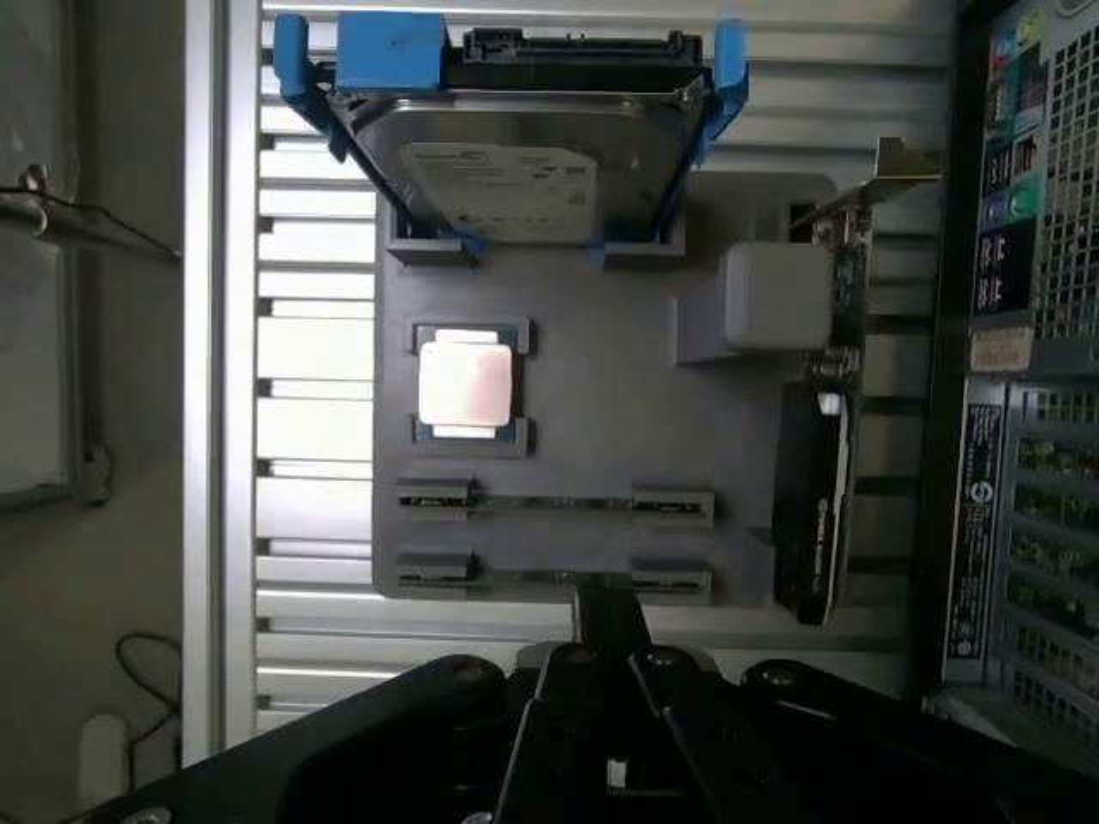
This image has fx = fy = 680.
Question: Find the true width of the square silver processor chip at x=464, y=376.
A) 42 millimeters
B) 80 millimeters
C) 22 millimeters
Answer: A)

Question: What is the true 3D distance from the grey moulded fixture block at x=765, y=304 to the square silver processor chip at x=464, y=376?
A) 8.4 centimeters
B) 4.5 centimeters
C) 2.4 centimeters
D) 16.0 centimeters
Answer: D)

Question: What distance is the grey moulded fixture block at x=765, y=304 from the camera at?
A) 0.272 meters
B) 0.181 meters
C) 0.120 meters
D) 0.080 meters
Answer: B)

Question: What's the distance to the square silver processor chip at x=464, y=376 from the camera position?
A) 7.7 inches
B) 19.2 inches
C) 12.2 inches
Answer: C)

